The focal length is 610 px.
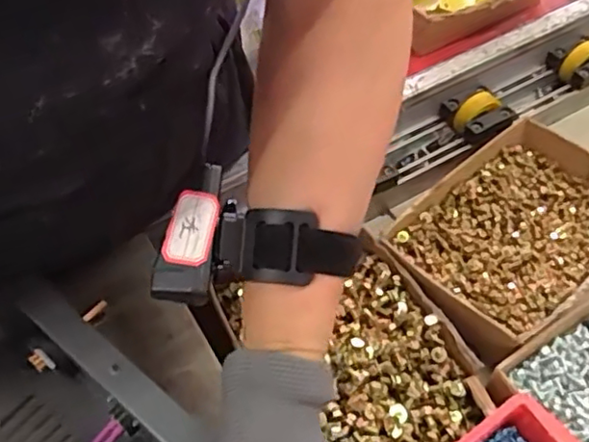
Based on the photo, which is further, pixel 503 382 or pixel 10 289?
pixel 503 382

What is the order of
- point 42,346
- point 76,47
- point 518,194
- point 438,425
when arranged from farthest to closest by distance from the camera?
1. point 518,194
2. point 438,425
3. point 42,346
4. point 76,47

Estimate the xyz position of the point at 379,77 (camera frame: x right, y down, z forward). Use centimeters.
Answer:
(4.1, -6.9, 29.4)

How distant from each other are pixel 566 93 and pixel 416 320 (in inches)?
13.16

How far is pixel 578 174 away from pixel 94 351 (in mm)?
470

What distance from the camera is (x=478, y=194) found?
1.893 feet

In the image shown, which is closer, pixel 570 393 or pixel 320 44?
pixel 320 44

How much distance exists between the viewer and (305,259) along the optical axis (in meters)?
0.289

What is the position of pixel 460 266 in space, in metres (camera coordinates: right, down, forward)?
(0.142, 0.039, 0.523)

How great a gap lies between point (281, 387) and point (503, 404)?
22.8 cm

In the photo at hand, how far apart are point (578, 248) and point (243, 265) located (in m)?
0.365

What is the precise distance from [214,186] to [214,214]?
0.61 inches

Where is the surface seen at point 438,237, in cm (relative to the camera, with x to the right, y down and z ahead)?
(12.8, 1.5, 54.4)

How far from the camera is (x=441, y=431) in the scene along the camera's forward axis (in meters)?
0.437

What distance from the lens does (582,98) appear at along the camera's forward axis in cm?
66.7

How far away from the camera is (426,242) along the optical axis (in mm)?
539

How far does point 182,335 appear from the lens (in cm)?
44.2

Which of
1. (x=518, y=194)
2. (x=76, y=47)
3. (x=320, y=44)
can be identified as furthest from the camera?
(x=518, y=194)

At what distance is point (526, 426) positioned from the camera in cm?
43.4

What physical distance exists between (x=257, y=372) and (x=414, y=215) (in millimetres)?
300

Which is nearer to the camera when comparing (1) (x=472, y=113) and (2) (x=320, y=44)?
(2) (x=320, y=44)

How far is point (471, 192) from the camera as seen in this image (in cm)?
57.7

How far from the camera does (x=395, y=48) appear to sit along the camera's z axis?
0.296 meters
